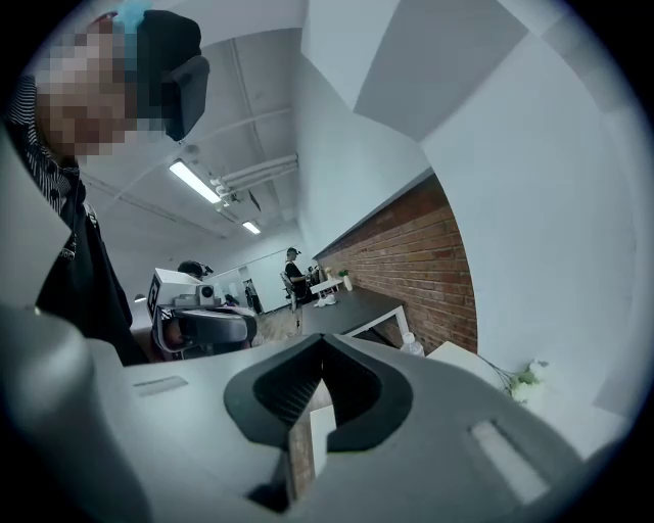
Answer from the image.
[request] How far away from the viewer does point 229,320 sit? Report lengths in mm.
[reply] 131 mm.
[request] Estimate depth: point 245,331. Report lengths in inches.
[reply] 5.3 in.
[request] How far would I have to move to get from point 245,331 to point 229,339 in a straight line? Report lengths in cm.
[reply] 2.0 cm.
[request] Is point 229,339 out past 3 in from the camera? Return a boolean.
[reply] True
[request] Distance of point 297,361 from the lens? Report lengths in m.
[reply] 0.074 m.
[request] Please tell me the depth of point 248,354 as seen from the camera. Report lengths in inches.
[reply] 2.6 in.
